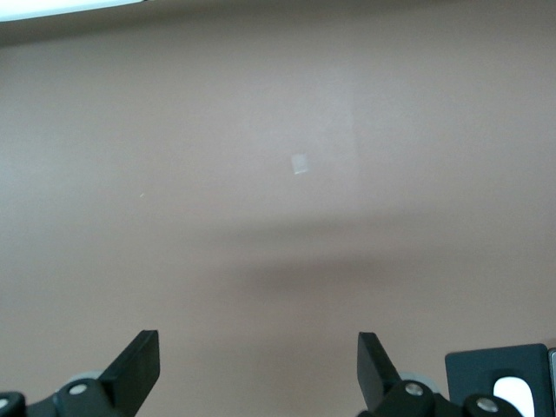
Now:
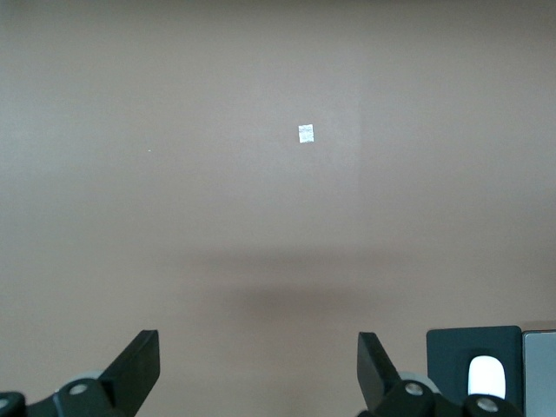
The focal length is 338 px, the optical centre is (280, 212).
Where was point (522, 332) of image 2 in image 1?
[548, 350]
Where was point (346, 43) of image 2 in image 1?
[336, 64]
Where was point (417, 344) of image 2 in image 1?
[436, 367]
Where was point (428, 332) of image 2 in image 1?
[447, 355]
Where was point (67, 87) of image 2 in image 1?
[58, 135]
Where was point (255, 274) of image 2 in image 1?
[264, 308]
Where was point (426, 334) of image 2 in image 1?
[444, 357]
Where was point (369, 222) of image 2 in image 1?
[376, 248]
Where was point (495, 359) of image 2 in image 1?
[521, 380]
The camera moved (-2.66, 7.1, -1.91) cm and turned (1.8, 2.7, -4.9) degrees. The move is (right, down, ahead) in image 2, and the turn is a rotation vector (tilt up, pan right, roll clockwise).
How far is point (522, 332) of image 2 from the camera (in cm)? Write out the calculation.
Match in image 1: (548, 350)
Lens distortion: small
Corrected for the turn = (548, 350) rotated by (-1.8, -2.7, 4.9) degrees = (514, 379)
Shift in y = 379 - 332 = 47 px
Pixels from centre = 379 - 212 = 167 px
Depth = (focal length × move down - pixels from centre × move ahead) / shift = (338 × 7.1 - 167 × (-1.91)) / 47 = (2399.8 - (-318.97)) / 47 = 2718.77 / 47 = 57.8 cm
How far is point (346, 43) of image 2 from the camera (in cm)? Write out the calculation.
Match in image 1: (336, 64)
Lens distortion: small
Corrected for the turn = (336, 64) rotated by (-1.8, -2.7, 4.9) degrees = (331, 82)
Shift in y = 82 - 43 = 39 px
Pixels from centre = 82 - 212 = -130 px
Depth = (focal length × move down - pixels from centre × move ahead) / shift = (338 × 7.1 - (-130) × (-1.91)) / 39 = (2399.8 - 248.3) / 39 = 2151.5 / 39 = 55.2 cm
